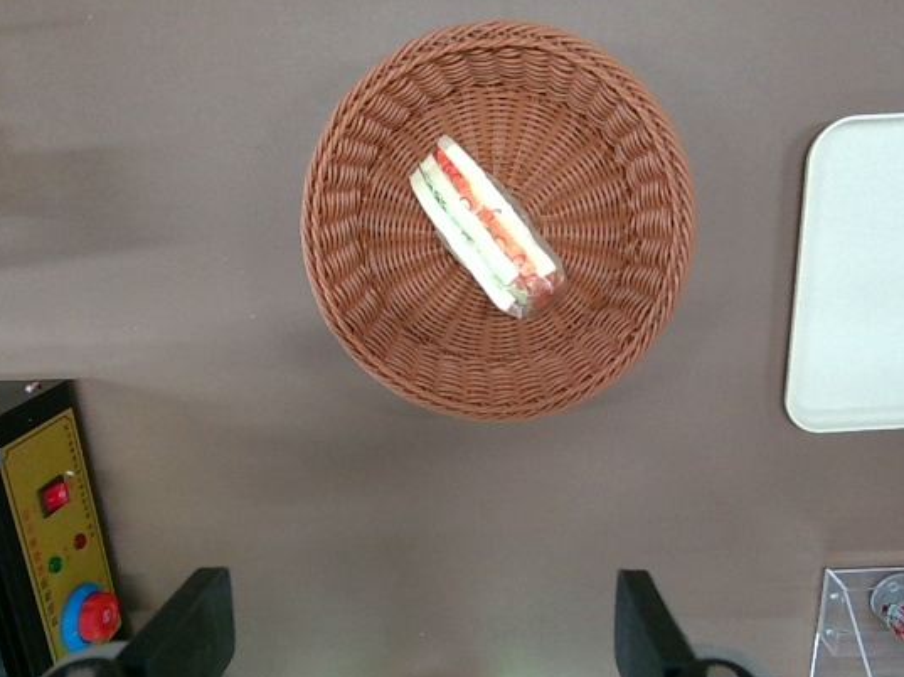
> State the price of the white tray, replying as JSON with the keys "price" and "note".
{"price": null, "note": "The price can't be told from the photo."}
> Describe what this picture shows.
A wrapped sandwich lies in a round brown wicker basket on a grey surface, with part of a white tray to the right, a yellow control panel with red buttons at lower left, a clear plastic holder at lower right and two dark gripper fingers at the bottom.
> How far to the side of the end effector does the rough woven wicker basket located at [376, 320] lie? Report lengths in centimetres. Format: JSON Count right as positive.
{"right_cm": -6.9}
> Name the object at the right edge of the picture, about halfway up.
A white rectangular tray with rounded corners
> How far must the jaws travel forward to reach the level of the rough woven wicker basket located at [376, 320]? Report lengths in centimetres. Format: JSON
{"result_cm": 38.8}
